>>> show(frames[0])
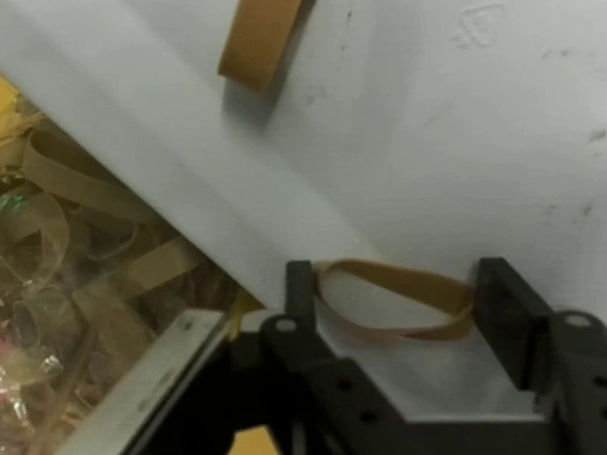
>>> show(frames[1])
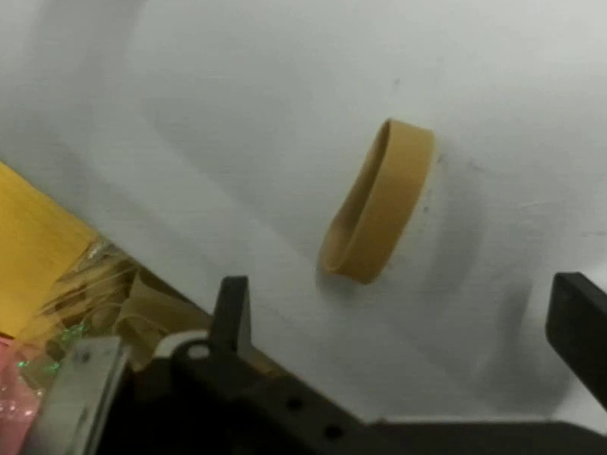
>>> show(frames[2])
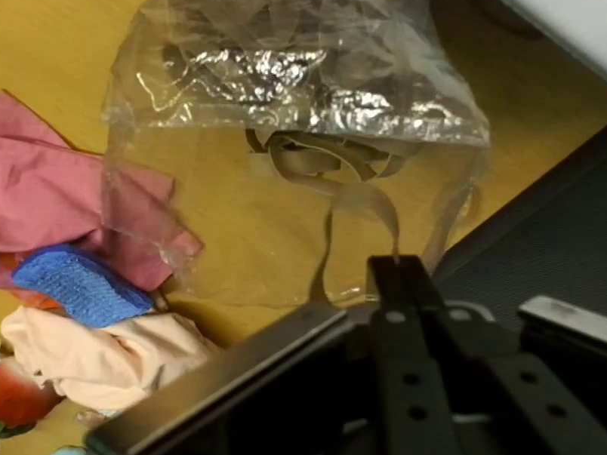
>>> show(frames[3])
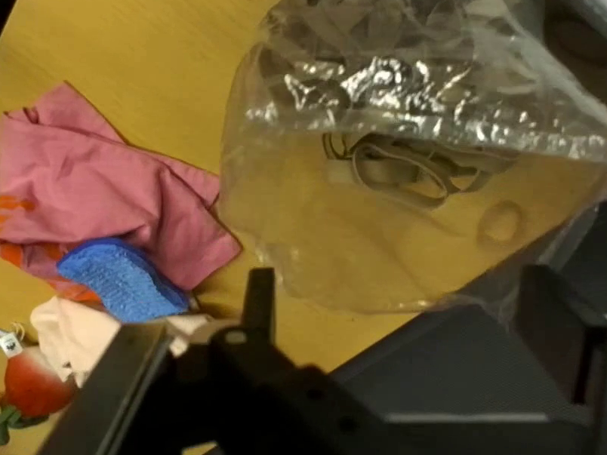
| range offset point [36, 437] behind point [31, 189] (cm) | 32.3 |
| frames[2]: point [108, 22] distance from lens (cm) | 41.1 |
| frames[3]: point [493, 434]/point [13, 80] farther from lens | point [13, 80] |
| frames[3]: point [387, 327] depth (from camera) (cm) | 59.3 |
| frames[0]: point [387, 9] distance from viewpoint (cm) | 13.6 |
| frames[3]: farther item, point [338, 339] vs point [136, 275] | point [338, 339] |
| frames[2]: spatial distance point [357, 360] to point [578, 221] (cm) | 41.3 |
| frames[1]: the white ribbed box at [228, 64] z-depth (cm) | 15.3 |
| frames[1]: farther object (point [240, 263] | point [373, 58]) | point [240, 263] |
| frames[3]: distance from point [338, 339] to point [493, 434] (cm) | 52.7 |
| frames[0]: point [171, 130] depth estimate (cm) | 15.9 |
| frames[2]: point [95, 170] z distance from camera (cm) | 47.6 |
